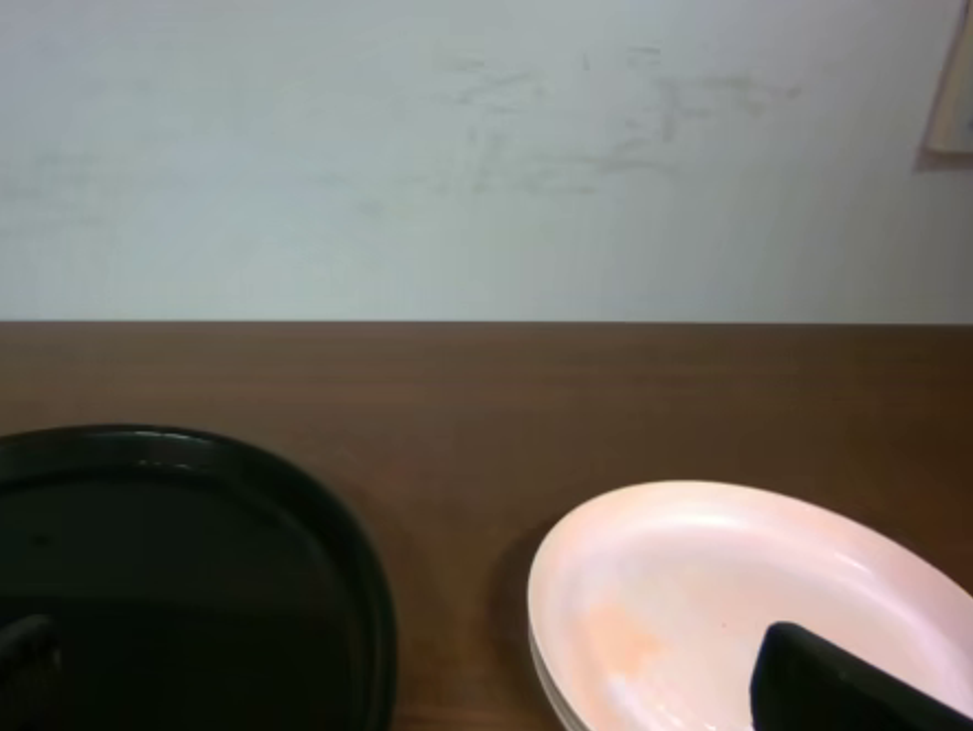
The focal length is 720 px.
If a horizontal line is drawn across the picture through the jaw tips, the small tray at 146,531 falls above it.
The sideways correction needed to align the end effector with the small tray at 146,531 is 5.6 in to the left.
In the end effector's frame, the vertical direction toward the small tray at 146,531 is down.
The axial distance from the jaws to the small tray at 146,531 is 9.7 in.
